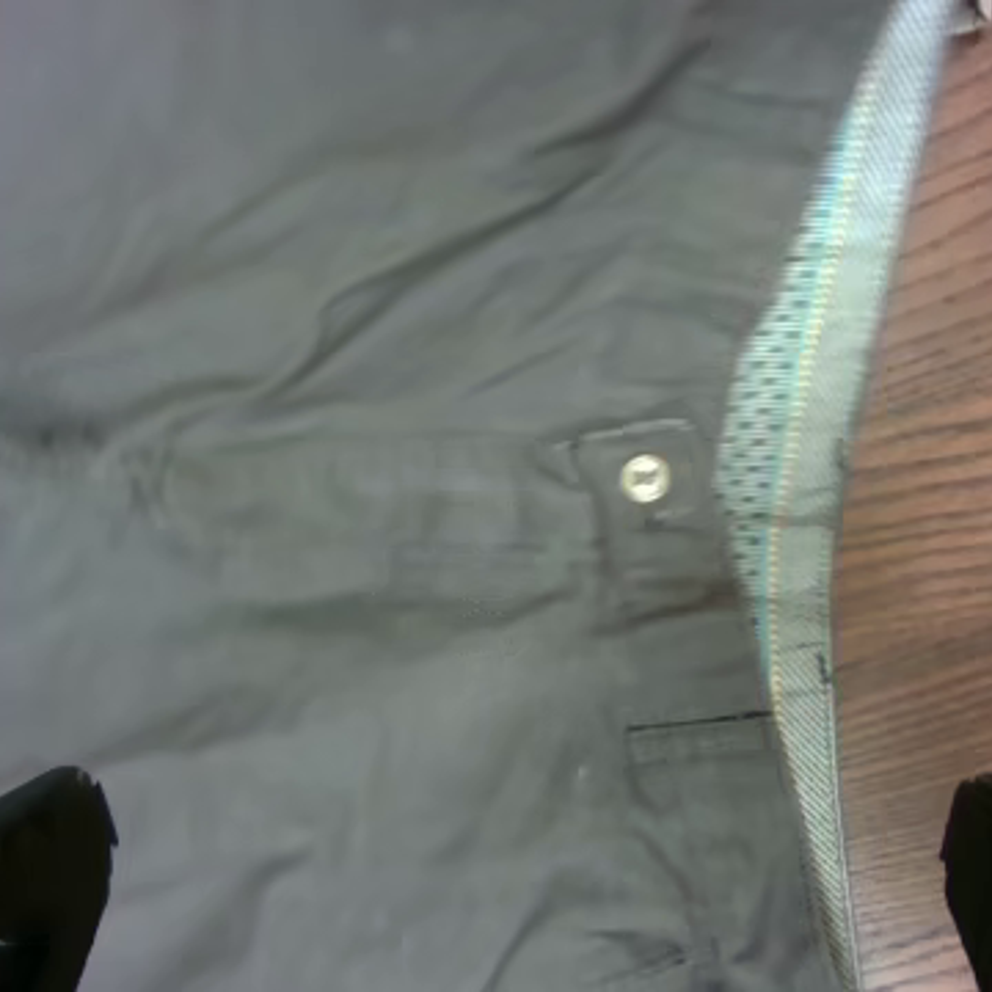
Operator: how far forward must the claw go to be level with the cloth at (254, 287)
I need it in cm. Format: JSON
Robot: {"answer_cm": 26.1}
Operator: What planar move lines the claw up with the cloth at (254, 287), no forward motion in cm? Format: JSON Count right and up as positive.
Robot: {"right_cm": -10.3, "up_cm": 0.2}
